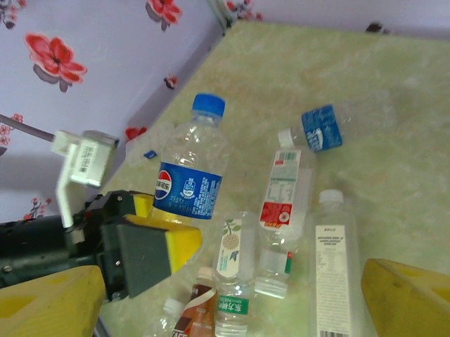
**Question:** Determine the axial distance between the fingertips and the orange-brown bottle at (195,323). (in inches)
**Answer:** About 6.7 in, forward only.

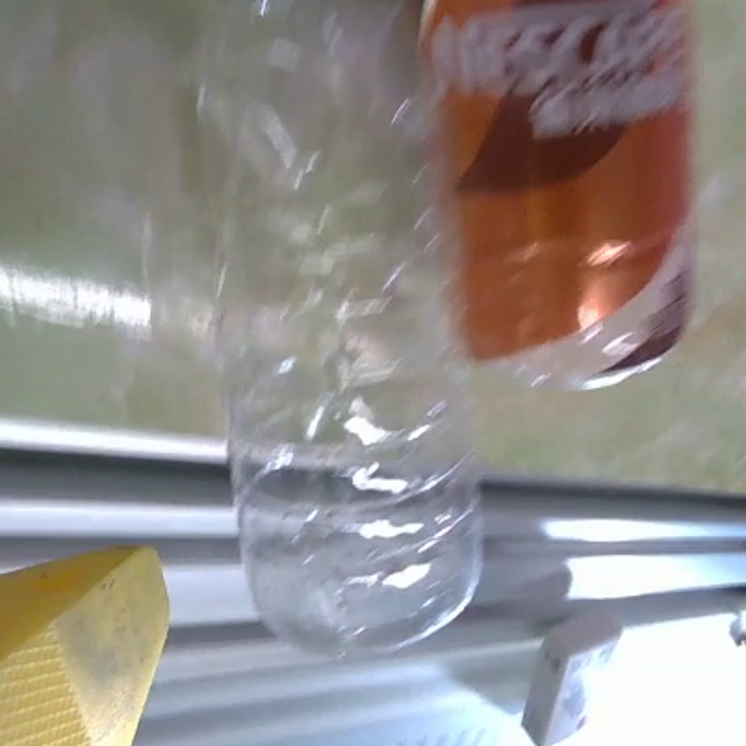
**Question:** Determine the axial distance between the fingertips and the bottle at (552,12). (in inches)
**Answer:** About 2.8 in, forward only.

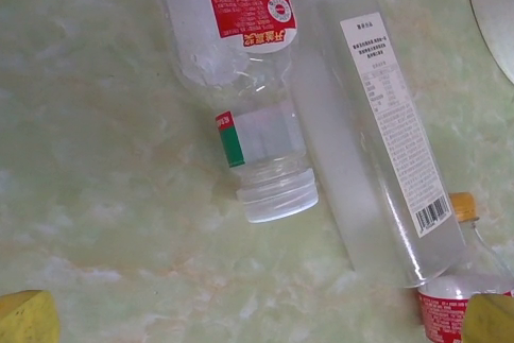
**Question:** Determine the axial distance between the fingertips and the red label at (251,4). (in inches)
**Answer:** About 5.2 in, forward only.

